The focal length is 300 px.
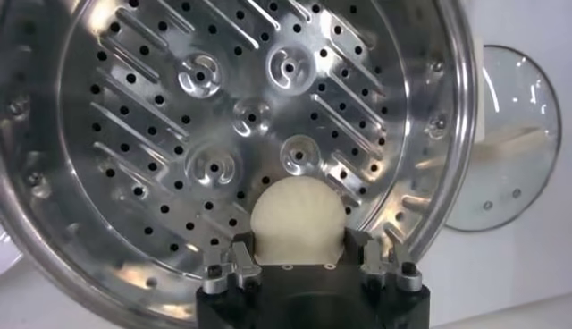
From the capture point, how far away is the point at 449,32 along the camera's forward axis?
19.5 cm

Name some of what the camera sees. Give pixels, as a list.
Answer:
- baozi (297, 221)

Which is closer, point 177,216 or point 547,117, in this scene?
point 177,216

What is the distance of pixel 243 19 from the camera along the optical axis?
0.232m

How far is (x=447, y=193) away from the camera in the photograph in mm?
211

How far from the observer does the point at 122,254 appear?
0.225m

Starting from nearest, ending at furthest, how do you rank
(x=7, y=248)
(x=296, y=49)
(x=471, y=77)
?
(x=471, y=77)
(x=296, y=49)
(x=7, y=248)

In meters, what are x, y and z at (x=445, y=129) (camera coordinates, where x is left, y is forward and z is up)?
(-0.116, 0.216, 0.030)

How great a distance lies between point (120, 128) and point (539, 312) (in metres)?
0.665

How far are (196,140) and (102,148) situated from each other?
71mm

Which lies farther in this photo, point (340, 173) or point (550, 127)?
point (550, 127)

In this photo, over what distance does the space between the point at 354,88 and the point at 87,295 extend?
241 millimetres

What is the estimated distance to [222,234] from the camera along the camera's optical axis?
254 mm

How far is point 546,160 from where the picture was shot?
1.571 feet

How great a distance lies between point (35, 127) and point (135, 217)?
0.303 feet

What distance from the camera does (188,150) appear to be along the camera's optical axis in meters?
0.239

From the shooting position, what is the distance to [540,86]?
0.458 meters

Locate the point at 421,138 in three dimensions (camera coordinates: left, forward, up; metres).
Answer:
(-0.110, 0.242, 0.026)
